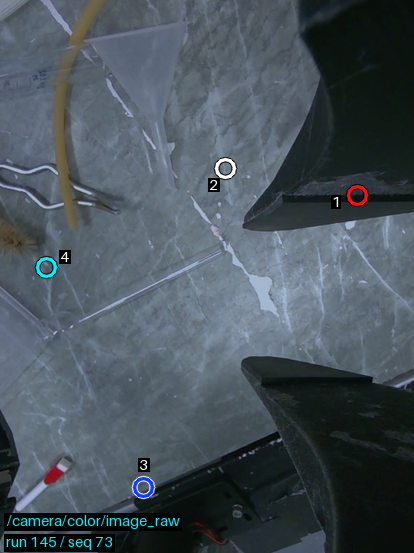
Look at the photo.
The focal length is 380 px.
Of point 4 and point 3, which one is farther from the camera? Point 3
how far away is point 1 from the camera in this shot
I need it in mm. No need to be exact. 86 millimeters
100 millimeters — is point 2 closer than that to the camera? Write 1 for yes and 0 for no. 0
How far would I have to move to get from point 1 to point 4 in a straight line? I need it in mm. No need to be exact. 290 millimeters
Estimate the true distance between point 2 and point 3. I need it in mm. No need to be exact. 339 millimeters
